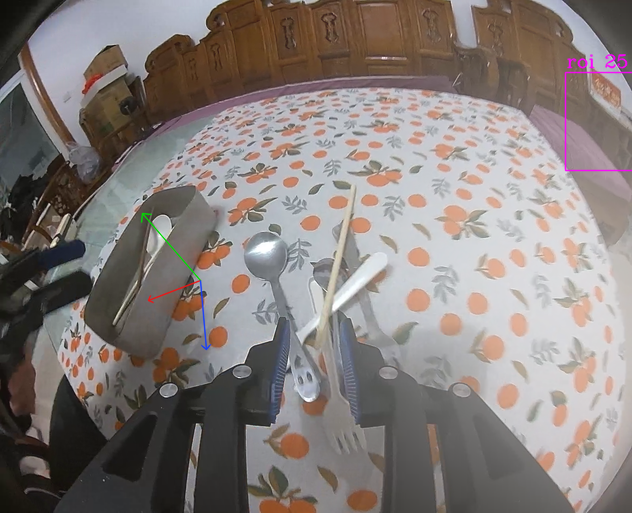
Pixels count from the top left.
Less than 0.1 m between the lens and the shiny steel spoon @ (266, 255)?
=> No.
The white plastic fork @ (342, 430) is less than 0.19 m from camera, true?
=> Yes.
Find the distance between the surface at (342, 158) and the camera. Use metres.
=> 0.310 m.
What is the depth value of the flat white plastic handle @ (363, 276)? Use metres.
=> 0.179 m.
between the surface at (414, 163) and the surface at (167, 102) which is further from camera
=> The surface at (167, 102).
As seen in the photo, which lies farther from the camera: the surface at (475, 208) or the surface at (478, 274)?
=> The surface at (475, 208).
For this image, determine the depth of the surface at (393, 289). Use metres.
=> 0.195 m.
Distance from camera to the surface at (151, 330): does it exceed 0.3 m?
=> No.
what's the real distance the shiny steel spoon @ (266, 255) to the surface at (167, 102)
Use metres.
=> 1.907 m.
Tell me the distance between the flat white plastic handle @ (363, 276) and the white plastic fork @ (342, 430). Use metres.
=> 0.112 m.
